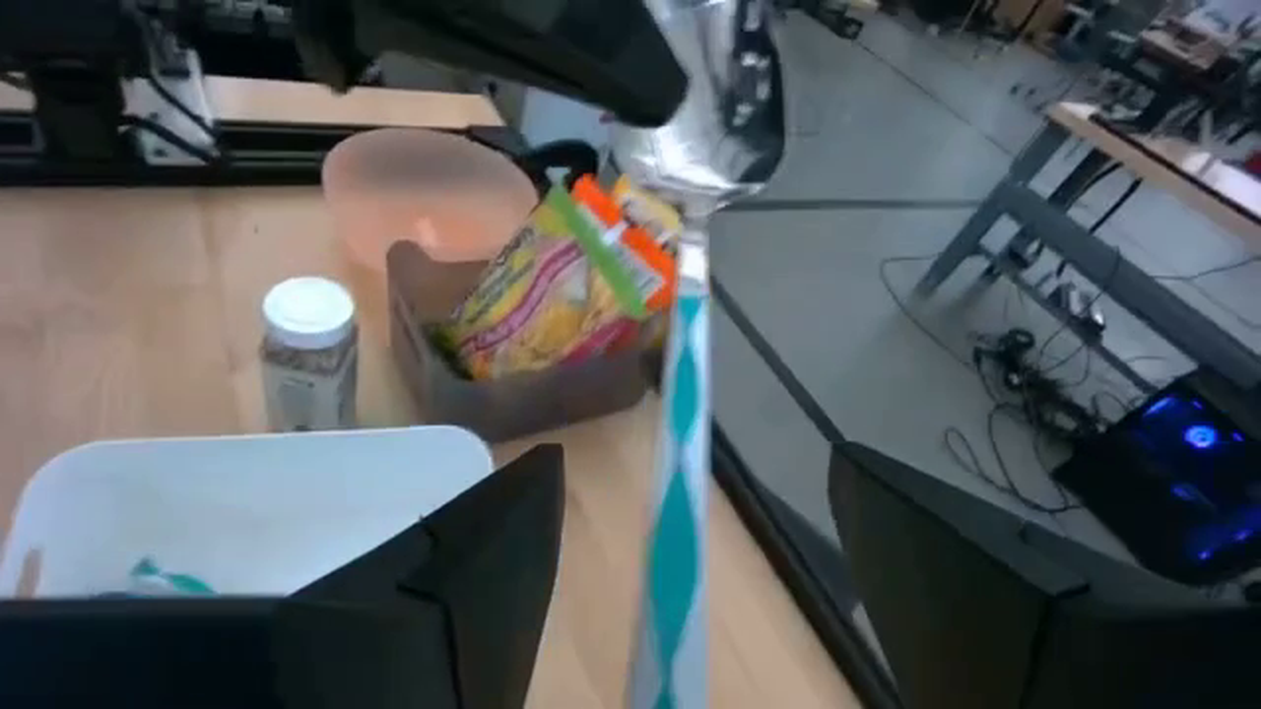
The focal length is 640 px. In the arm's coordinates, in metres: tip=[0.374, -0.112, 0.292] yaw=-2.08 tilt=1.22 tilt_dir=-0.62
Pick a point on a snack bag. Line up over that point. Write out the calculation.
Snack bag: pixel (552, 286)
Where the gripper would land: (694, 468)
Gap right in the image ≈ -0.016 m
Gap up in the image ≈ 0.288 m
Image right, in the arm's axes = (cos(yaw), sin(yaw)) = (cos(-2.08), sin(-2.08)) = (-0.487, -0.873)
Image up, in the arm's axes = (-sin(yaw), cos(yaw)) = (0.873, -0.487)
Move = gap right · image right + gap up · image up = -0.016 · (-0.487, -0.873) + 0.288 · (0.873, -0.487) = (0.259, -0.126) m
Target = tip + move = (0.374, -0.112) + (0.259, -0.126) = (0.633, -0.238) m
Distance to move = √(0.259² + (-0.126)²) = 0.288 m
Already lined up (within 0.02 m)? 0.288 ≥ 0.02, so no
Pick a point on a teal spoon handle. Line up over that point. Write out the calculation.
Teal spoon handle: pixel (678, 491)
Where the gripper would land: (694, 468)
Gap right in the image ≈ -0.002 m
Gap up in the image ≈ -0.003 m
Image right, in the arm's axes = (cos(yaw), sin(yaw)) = (cos(-2.08), sin(-2.08)) = (-0.487, -0.873)
Image up, in the arm's axes = (-sin(yaw), cos(yaw)) = (0.873, -0.487)
Move = gap right · image right + gap up · image up = -0.002 · (-0.487, -0.873) + (-0.003) · (0.873, -0.487) = (-0.002, 0.003) m
Target = tip + move = (0.374, -0.112) + (-0.002, 0.003) = (0.372, -0.109) m
Distance to move = √((-0.002)² + 0.003²) = 0.004 m
Already lined up (within 0.02 m)? 0.004 < 0.02, so yes
